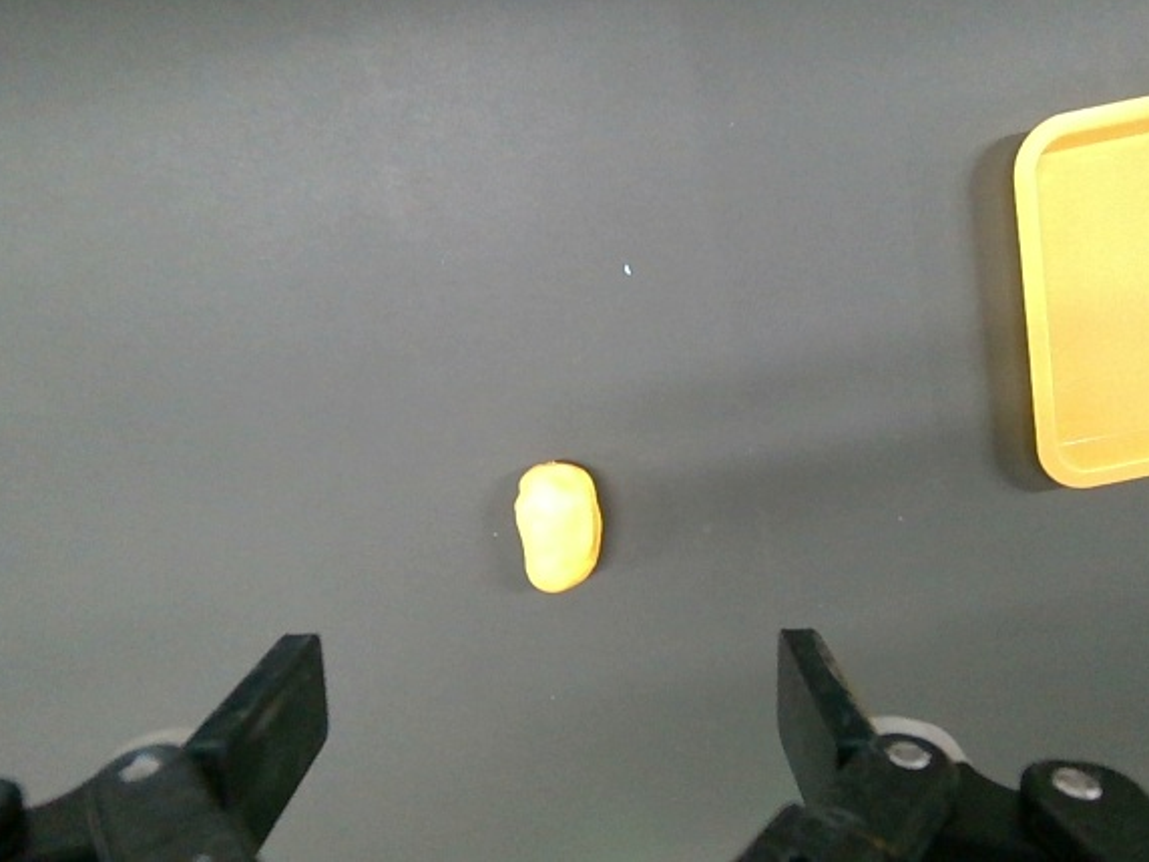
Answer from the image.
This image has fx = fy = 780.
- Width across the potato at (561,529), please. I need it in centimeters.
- Approximately 6.2 centimeters
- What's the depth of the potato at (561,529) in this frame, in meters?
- Approximately 0.534 meters
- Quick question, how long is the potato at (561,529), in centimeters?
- Approximately 9.0 centimeters
